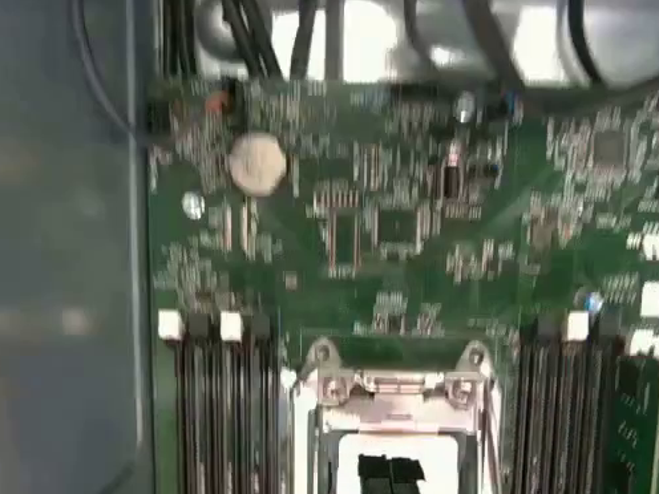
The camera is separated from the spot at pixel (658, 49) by 19.3 cm.
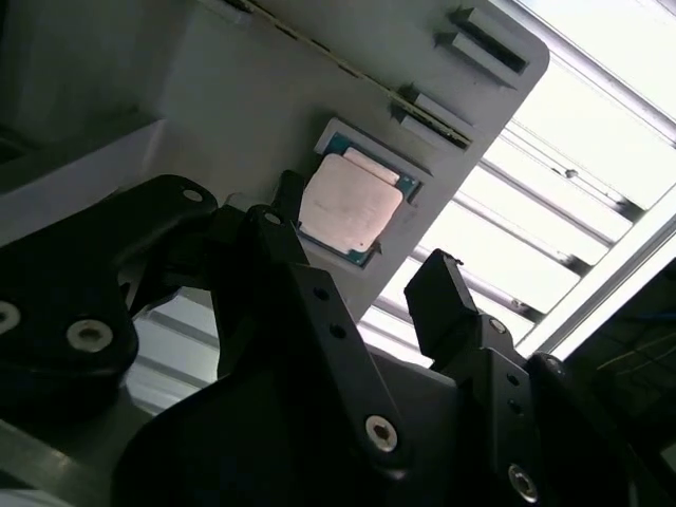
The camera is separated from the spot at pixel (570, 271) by 24.4 cm.
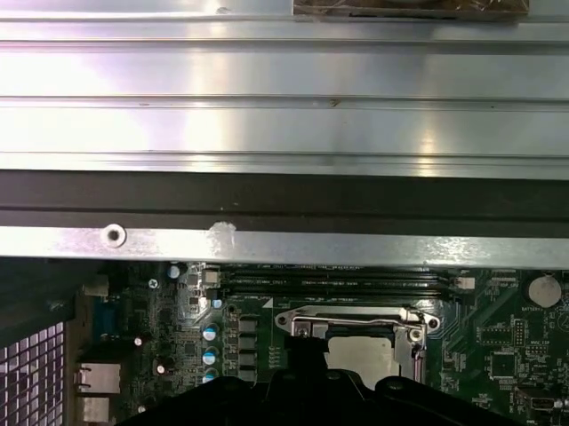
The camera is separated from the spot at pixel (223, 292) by 21.6 cm.
